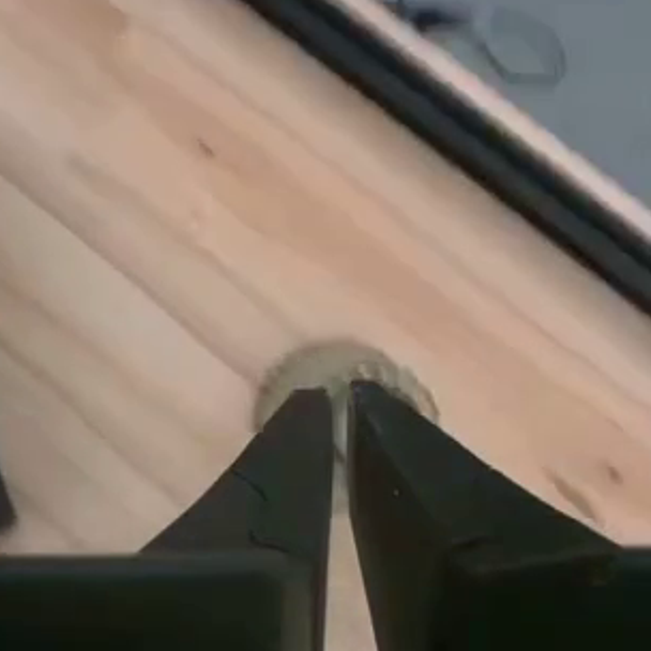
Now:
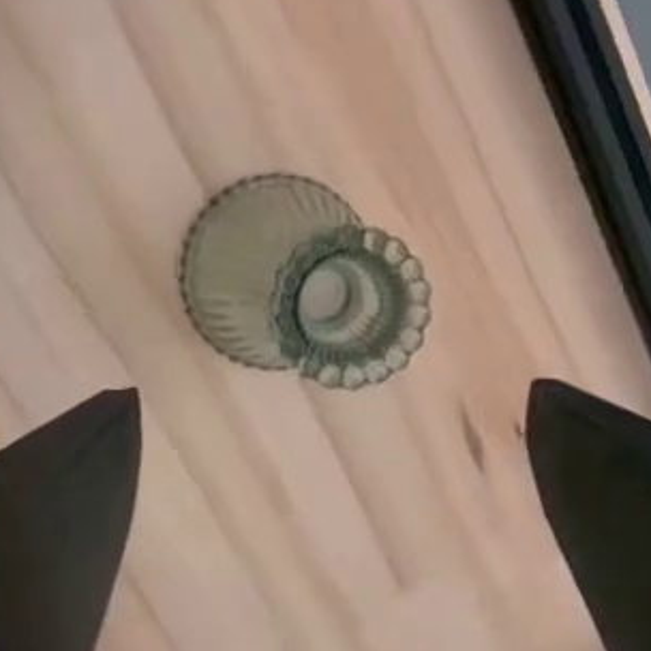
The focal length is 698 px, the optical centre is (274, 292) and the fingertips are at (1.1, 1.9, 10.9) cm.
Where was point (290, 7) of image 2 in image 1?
[259, 224]
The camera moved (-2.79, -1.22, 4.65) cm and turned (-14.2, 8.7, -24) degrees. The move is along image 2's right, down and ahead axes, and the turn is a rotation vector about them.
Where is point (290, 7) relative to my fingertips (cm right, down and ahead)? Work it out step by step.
Match in image 1: (259, 224)
Lens distortion: small
With the camera's turn undone = (259, 224) rotated by (14.2, -8.7, 24) degrees = (219, 21)
Shift in x = 219 - 290 = -71 px
Pixels from centre = 219 - 274 = -55 px
Depth = (focal length * move right - pixels from centre * move ahead) / shift = (698 * (-2.79) - (-55) * 4.65) / (-71) = (-1947.42 - (-255.75)) / (-71) = -1691.67 / (-71) = 23.8 cm
Right of the camera = (x - centre x) * depth / focal length = (290 - 274) * 23.8 / 698 = 0.5 cm
Down from the camera = (y - centre y) * depth / focal length = (7 - 292) * 23.8 / 698 = -9.7 cm
From the fingertips = (right, down, depth) - fingertips = (0.5, -9.7, 23.8) - (1.1, 1.9, 10.9) = (-0.6, -11.6, 12.9) cm
Between the fingers? no
